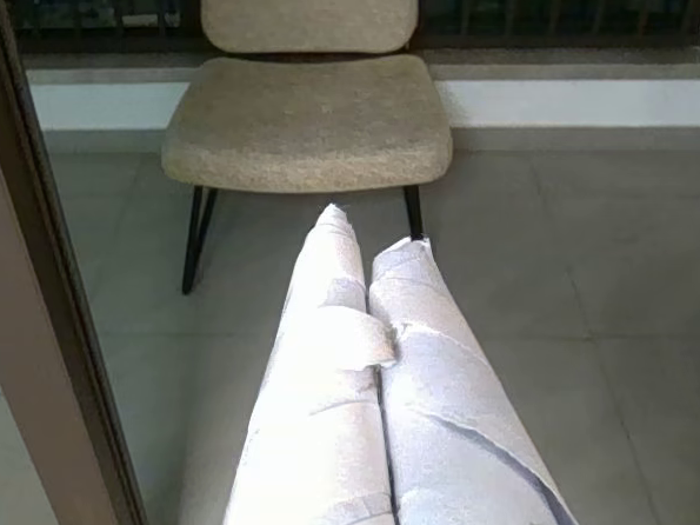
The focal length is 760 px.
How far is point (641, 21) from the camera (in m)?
2.149
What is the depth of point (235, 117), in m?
1.710
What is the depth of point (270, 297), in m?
1.827
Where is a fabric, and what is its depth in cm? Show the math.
Pixel: (284, 127)
Opposite edges: (168, 127), (448, 122)
Apparent size = sqrt((448 - 168)^2 + (127 - 122)^2) = 280 px
Real size: about 61.2 cm
Depth = focal length * real size / apparent size = 760 * 61.2 / 280 = 166.1 cm
